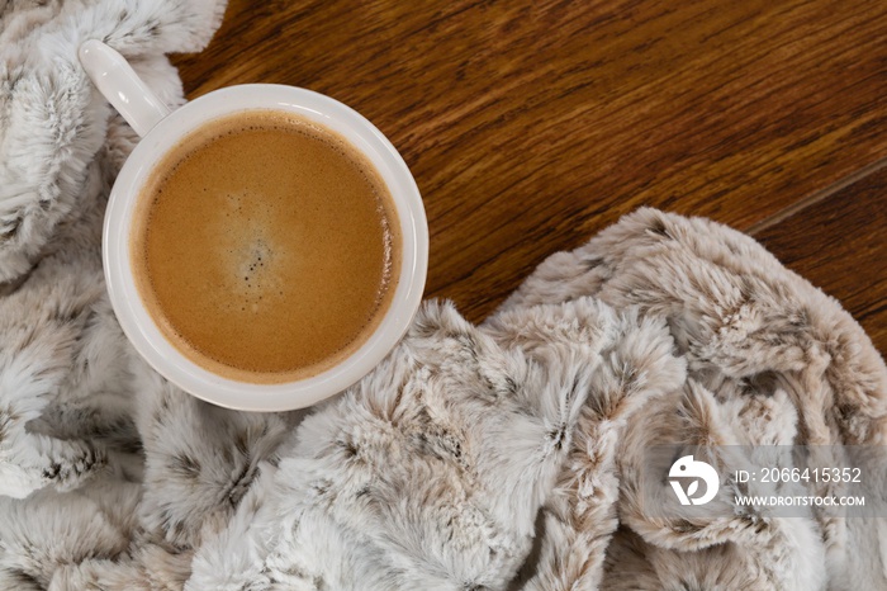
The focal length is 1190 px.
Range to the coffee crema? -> 336 millimeters
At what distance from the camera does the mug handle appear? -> 326 millimeters
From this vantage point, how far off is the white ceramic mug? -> 332 millimeters
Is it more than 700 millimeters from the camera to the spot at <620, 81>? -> no
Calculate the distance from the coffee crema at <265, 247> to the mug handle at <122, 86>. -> 59 millimeters
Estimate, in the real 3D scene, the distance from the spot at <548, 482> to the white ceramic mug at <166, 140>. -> 144 millimeters
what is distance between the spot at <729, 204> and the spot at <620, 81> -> 51 millimeters
